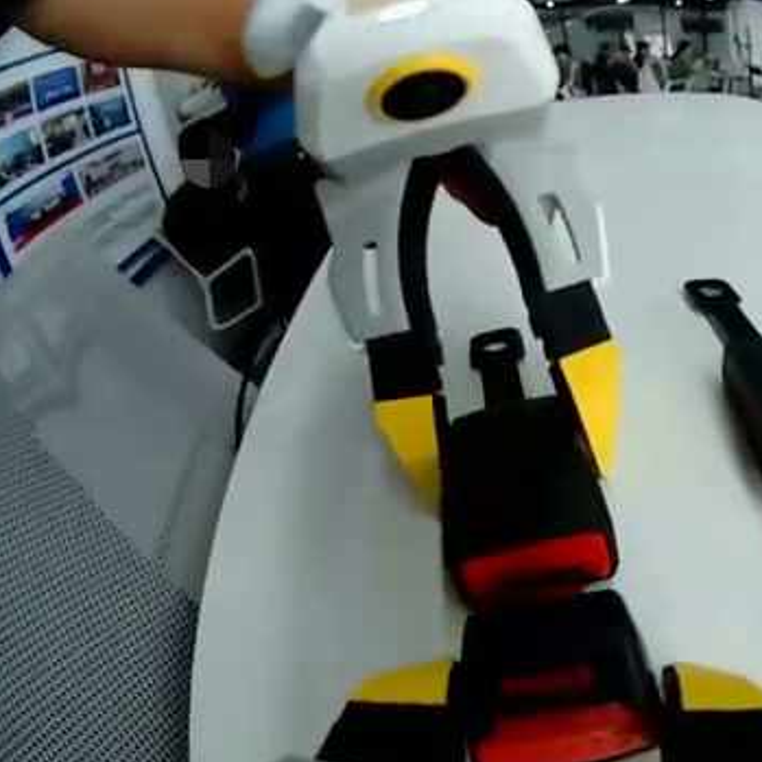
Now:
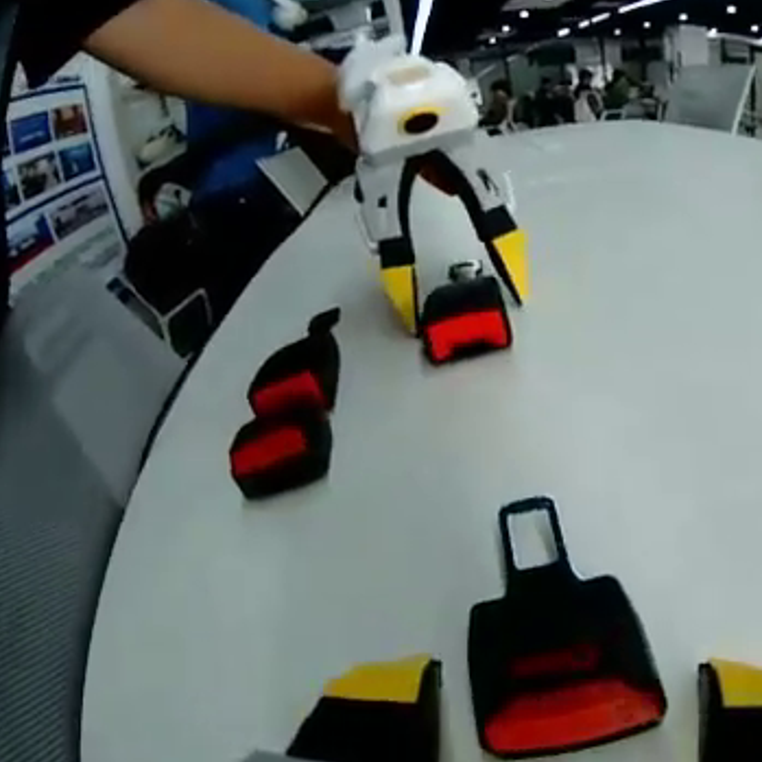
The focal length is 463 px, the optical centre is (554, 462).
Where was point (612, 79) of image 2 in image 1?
[676, 50]
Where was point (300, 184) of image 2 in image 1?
hidden
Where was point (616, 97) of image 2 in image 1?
[681, 67]
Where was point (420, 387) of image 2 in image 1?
out of view
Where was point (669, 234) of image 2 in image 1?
out of view
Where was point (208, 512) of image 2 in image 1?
out of view
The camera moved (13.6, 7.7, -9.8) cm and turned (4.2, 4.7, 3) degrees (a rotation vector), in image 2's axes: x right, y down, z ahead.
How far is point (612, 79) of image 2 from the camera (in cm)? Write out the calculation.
Same point in image 1: (676, 50)
Lens distortion: too large to triangulate
Estimated depth ~ 441.1 cm
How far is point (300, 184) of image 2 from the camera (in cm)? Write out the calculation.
Same point in image 1: hidden, so can't triangulate
Estimated depth ~ 94.8 cm
